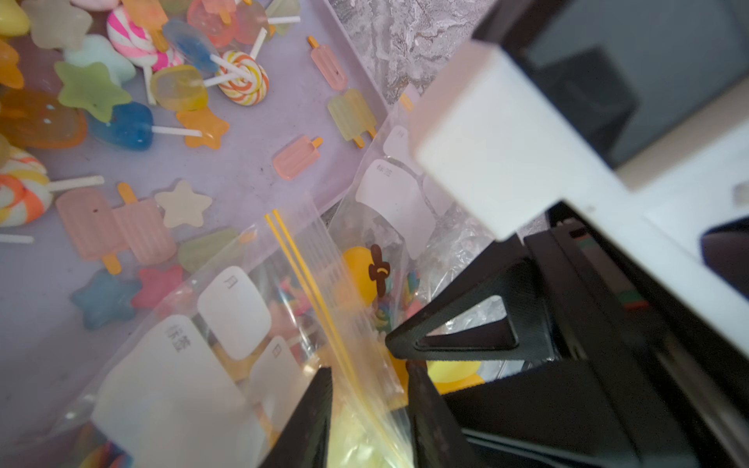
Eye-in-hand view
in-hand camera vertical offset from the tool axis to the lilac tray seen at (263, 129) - 2.7in up
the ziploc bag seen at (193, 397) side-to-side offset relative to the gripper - 2.1in to the left
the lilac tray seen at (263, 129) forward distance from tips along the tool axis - 3.9in
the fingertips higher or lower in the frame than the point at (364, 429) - higher
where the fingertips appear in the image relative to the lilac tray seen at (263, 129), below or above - below
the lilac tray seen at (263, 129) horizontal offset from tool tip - 2.5in to the left
